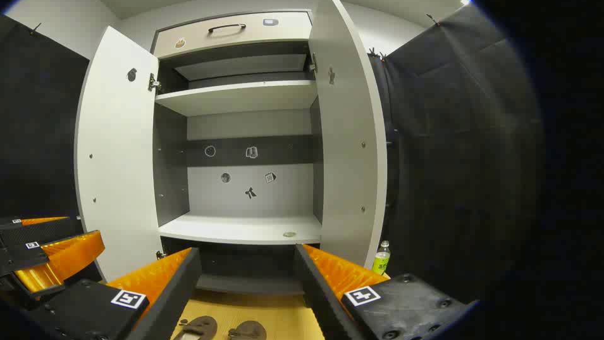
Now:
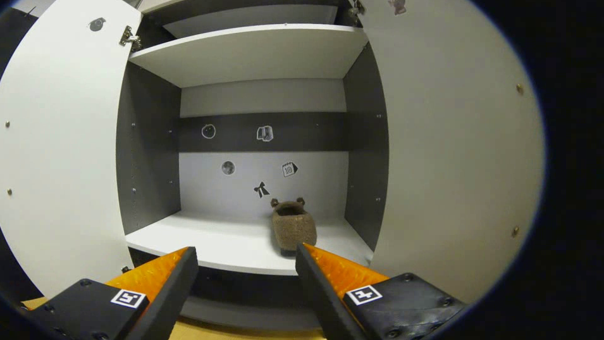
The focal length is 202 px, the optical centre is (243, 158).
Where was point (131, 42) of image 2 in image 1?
[155, 87]
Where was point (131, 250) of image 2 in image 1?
[162, 238]
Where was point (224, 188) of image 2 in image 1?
[222, 192]
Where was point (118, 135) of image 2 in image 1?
[152, 158]
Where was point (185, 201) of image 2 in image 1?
[193, 203]
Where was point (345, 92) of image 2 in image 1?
[310, 119]
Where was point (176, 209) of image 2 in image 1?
[187, 209]
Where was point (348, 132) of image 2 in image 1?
[312, 149]
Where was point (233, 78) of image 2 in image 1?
[227, 111]
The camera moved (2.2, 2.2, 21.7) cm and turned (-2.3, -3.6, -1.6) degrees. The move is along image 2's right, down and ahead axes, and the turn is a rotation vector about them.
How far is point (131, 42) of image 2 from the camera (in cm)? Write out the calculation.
Same point in image 1: (155, 87)
Lens distortion: too large to triangulate
Depth by eye ≈ 33.9 cm
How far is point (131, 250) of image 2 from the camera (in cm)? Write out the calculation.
Same point in image 1: (162, 238)
Lens distortion: too large to triangulate
Depth by eye ≈ 35.0 cm
